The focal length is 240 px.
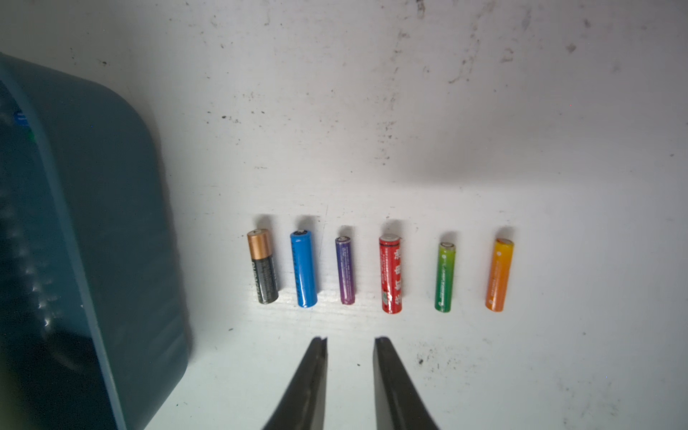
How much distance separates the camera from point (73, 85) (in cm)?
11.6

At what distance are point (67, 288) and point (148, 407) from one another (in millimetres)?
126

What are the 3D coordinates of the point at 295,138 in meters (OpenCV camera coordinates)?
(-0.030, -0.045, 0.151)

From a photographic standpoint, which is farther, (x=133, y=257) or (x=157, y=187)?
(x=157, y=187)

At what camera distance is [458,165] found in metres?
0.143

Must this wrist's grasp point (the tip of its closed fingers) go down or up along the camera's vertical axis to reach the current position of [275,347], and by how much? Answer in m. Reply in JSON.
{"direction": "down", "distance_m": 0.048}

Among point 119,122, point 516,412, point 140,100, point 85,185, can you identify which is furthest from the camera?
point 516,412

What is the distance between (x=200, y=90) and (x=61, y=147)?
7.3 centimetres

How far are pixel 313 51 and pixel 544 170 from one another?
147 millimetres

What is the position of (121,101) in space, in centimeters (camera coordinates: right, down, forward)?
(-13.3, -6.3, 14.4)

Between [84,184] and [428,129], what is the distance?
0.581 feet

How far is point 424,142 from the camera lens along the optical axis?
0.143m

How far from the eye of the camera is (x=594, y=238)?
0.144 m

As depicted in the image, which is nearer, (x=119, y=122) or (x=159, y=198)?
(x=119, y=122)

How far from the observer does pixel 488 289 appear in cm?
15.6

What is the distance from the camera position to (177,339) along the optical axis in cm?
18.4

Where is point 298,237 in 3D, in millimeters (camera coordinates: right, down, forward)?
(-29, 13, 154)

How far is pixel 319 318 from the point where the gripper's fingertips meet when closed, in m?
0.090

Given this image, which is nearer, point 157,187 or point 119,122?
point 119,122

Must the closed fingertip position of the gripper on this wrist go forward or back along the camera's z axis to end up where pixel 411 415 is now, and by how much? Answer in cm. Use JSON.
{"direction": "back", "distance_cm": 3.5}

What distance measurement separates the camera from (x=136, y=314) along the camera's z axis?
14.4 centimetres

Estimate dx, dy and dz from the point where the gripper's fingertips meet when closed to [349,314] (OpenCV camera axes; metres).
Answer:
(0.003, 0.017, 0.081)

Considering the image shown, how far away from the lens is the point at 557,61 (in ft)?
0.413

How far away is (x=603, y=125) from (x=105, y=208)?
0.267 metres

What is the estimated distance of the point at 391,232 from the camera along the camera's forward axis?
0.158m

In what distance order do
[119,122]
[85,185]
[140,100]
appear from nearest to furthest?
[85,185], [119,122], [140,100]

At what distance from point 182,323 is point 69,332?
115mm
